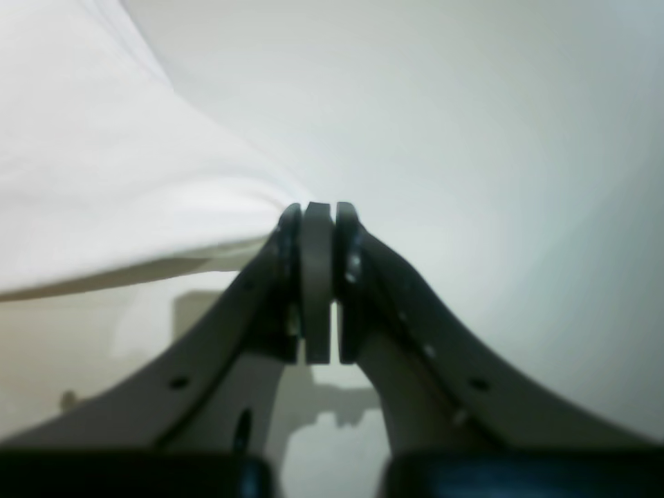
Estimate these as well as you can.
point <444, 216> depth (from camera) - 25.4 cm.
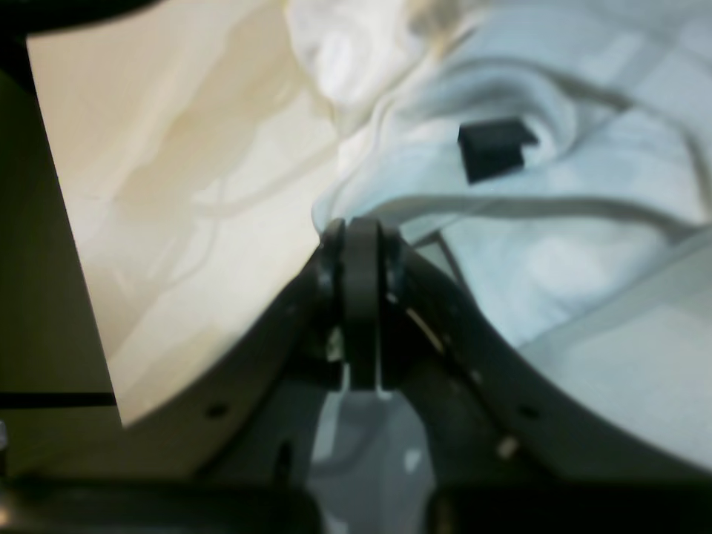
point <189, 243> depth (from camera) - 24.4 cm.
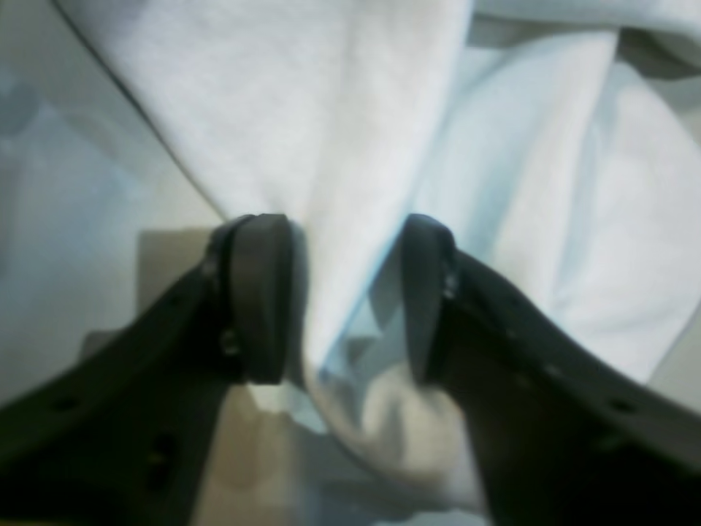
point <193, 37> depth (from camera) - 12.9 cm.
